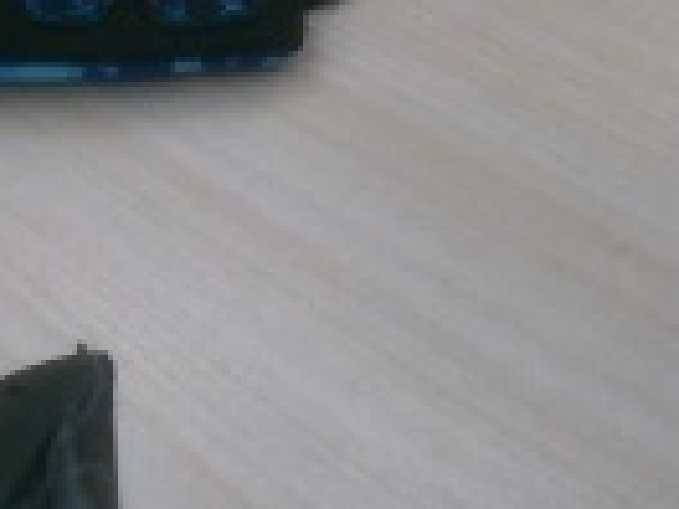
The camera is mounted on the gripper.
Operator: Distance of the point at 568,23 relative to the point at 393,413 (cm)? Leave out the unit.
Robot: 7.5
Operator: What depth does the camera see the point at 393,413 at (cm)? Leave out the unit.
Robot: 14.6
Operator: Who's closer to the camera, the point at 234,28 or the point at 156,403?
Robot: point at 156,403
